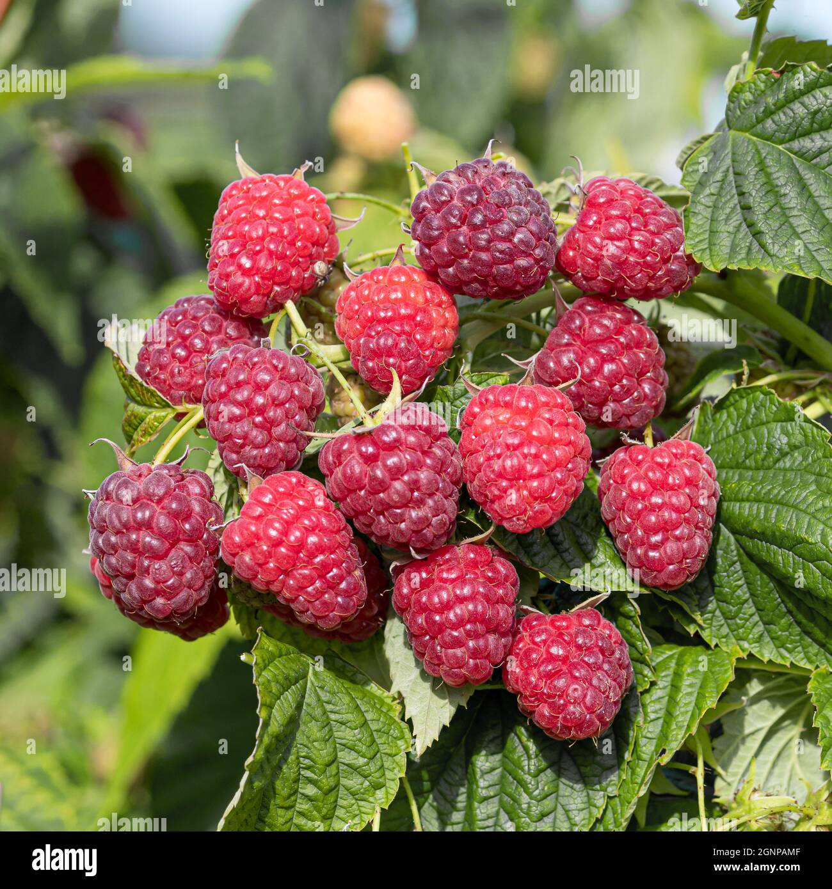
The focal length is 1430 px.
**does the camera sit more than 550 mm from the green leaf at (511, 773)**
no

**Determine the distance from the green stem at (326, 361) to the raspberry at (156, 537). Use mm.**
36 mm

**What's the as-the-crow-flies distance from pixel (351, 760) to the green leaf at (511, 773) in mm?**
27 mm

